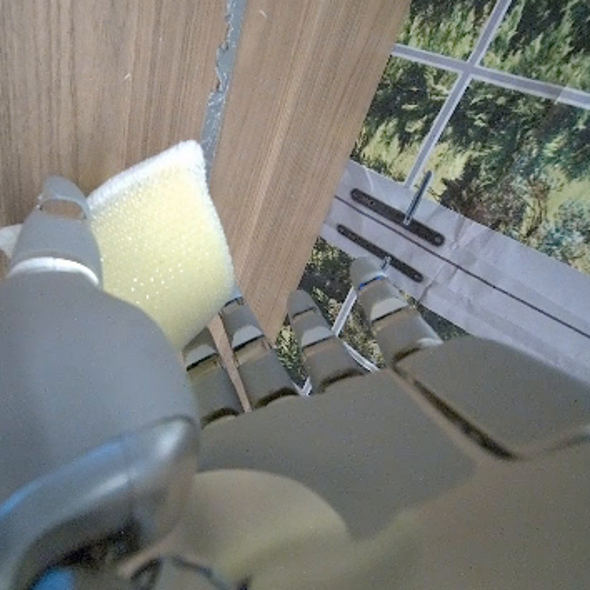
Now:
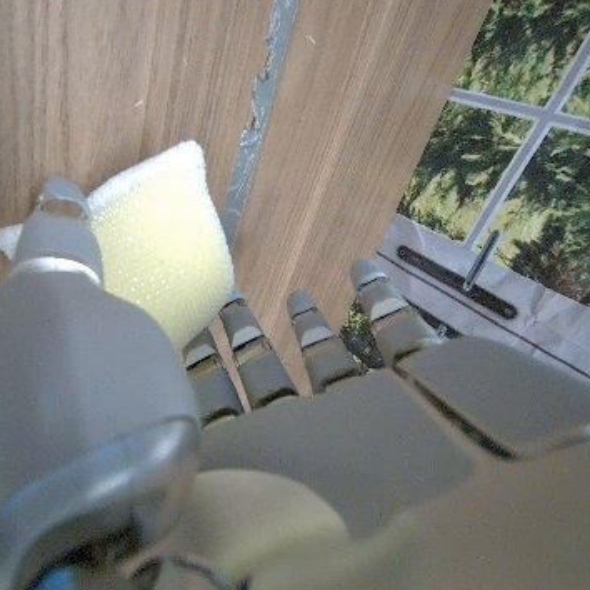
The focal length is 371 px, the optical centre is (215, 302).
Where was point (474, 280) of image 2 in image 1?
[412, 215]
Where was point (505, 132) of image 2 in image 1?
[437, 84]
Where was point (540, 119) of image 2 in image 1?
[463, 71]
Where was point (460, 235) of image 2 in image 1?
[401, 177]
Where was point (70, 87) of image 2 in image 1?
[77, 67]
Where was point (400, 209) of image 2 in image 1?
[353, 155]
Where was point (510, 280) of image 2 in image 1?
[439, 213]
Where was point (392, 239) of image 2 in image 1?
[346, 183]
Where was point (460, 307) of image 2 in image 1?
[401, 239]
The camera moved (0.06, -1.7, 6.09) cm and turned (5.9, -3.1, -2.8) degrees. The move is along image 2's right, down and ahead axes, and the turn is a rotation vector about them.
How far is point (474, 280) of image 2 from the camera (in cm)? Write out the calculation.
In image 1: (412, 215)
Lens distortion: small, but non-square pixels can throw off triangulation
Depth by eye: about 36.6 cm
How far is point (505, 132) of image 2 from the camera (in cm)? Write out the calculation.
In image 1: (437, 84)
Lens distortion: small, but non-square pixels can throw off triangulation
Depth by eye: about 33.5 cm
